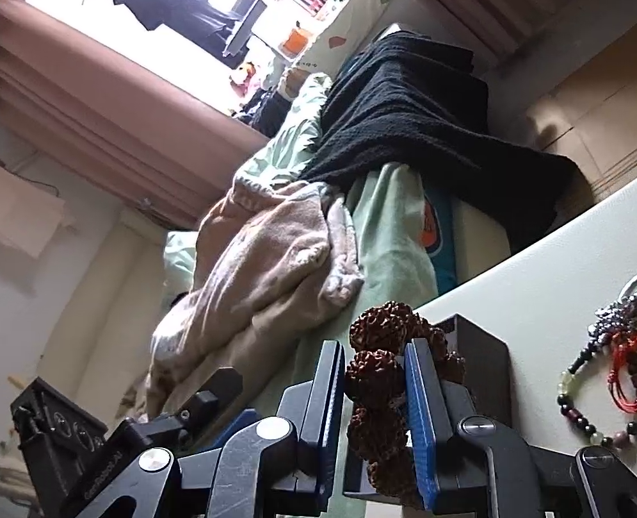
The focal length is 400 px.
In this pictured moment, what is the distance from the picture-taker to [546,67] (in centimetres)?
104.4

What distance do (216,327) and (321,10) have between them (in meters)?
1.979

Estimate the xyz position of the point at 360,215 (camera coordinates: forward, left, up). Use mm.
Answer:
(629, -66, 69)

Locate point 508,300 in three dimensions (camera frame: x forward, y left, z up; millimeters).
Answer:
(273, -143, -32)

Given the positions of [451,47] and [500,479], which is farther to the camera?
[451,47]

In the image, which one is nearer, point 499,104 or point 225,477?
point 225,477

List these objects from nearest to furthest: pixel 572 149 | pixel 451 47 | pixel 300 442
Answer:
pixel 300 442, pixel 572 149, pixel 451 47

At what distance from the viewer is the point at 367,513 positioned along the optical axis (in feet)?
0.919

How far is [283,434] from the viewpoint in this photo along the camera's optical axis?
0.252ft

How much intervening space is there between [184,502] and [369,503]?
27.6 cm

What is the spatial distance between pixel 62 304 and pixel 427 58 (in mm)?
2189

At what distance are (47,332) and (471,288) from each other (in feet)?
7.469

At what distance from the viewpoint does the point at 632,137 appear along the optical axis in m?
0.647

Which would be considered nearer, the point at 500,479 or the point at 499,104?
the point at 500,479

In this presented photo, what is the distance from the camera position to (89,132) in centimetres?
187.8

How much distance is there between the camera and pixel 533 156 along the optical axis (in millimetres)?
724

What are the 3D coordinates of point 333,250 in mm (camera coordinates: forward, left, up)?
(575, -21, 12)

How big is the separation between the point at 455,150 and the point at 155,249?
7.061 feet

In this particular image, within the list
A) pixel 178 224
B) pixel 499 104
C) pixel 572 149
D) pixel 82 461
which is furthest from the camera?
pixel 178 224

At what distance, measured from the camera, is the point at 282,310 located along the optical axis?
0.533 meters

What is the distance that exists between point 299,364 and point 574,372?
1.236 feet

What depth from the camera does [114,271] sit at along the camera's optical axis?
220.1 centimetres

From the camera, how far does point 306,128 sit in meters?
1.127
